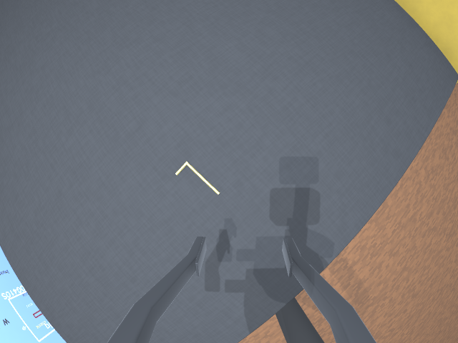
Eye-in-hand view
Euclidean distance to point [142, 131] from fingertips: 7.6 inches
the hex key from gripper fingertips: 4.7 inches
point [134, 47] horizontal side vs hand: left
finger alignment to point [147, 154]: 4.7 inches left / 2.1 inches up
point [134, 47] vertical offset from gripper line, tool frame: 8.1 inches up
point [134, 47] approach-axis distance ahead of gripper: 6.2 inches
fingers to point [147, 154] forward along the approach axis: 4.3 inches
